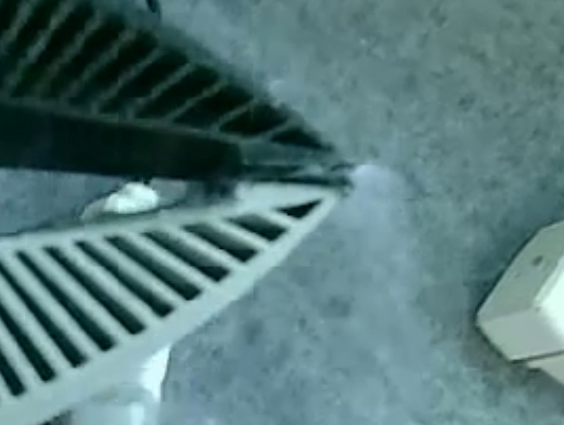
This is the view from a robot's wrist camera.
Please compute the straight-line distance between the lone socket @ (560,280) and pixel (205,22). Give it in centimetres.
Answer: about 13.4cm
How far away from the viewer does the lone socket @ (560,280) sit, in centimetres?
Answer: about 29.6cm
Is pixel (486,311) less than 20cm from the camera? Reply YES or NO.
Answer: NO
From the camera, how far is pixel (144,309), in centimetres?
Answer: about 11.5cm
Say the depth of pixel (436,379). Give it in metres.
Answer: about 0.303m
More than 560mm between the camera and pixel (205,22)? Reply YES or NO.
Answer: NO
